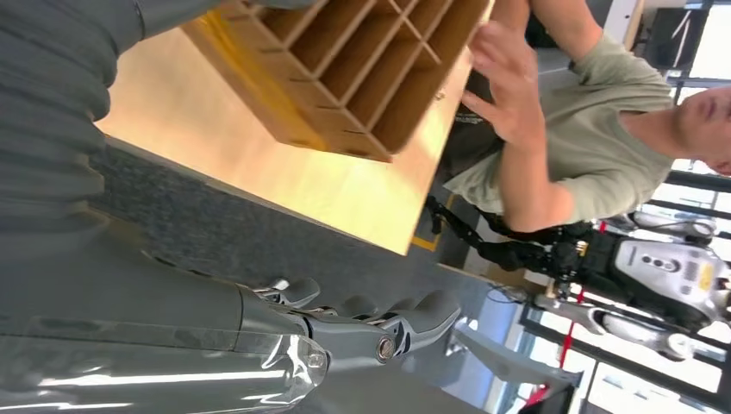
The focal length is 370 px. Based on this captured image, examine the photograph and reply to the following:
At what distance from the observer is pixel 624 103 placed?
80.2 cm

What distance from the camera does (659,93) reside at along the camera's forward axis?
0.784m

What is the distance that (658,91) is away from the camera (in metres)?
0.784

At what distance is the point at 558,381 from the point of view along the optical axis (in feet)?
6.414

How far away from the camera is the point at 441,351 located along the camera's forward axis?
2.741 meters
